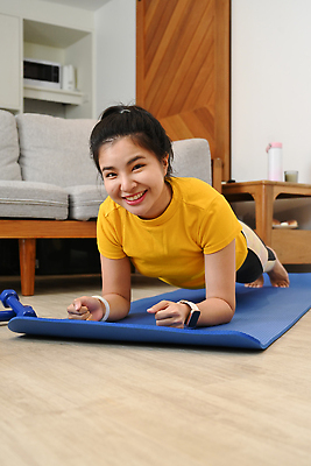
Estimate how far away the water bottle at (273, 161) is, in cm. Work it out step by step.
Edges: (274, 142), (275, 181)
True size ≈ 20.0 cm
Size in the image = √((275 − 274)² + (181 − 142)²) = 39 px
Focal length ≈ 560 px
Depth = focal length × true size / size in the image = 560 × 20.0 / 39 = 287.2 cm
